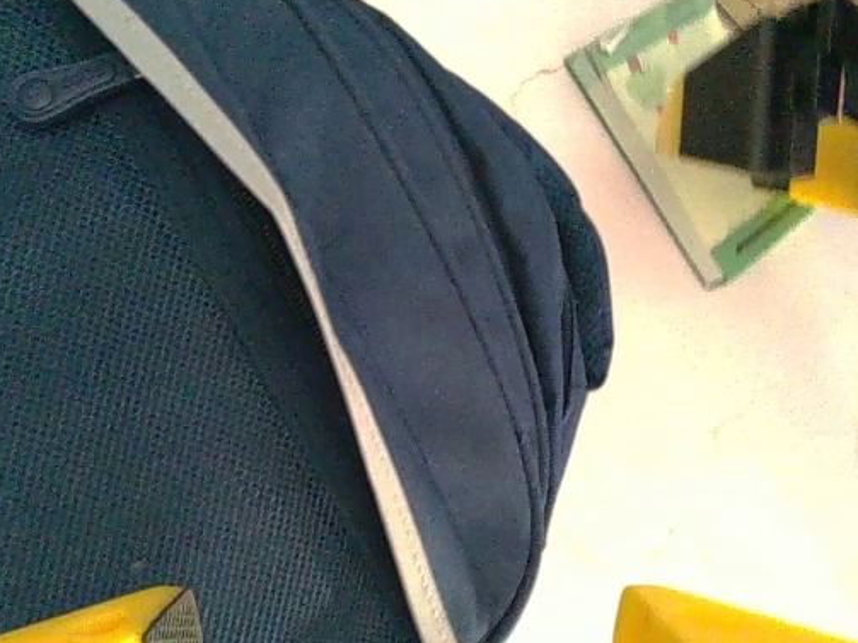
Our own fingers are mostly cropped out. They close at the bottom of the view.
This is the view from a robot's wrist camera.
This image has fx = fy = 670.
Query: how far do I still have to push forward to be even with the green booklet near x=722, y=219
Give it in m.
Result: 0.305
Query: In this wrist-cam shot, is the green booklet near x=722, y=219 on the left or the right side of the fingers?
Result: right
